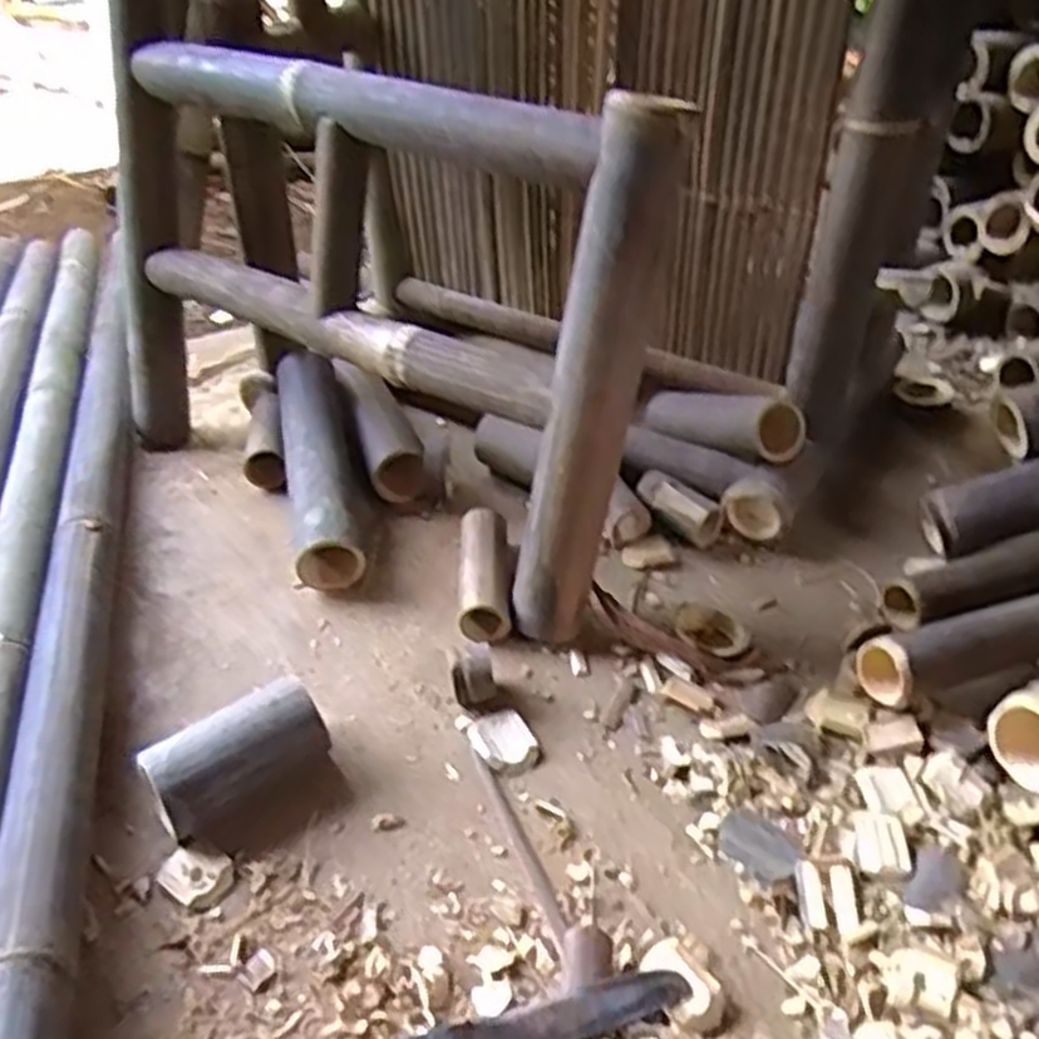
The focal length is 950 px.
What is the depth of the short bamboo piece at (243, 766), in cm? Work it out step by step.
Endpoints: (154, 801), (319, 711)
Actual size ~ 16.0 cm
Size in the image = sqrt((319 - 154)**2 + (801 - 711)**2) = 188 px
Depth = focal length * actual size / size in the image = 950 * 16.0 / 188 = 80.9 cm
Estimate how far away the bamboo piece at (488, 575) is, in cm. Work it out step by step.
Endpoints: (485, 507), (485, 643)
Actual size ~ 14.4 cm
Size in the image = 643 - 507 = 136 px
Depth = focal length * actual size / size in the image = 950 * 14.4 / 136 = 100.6 cm
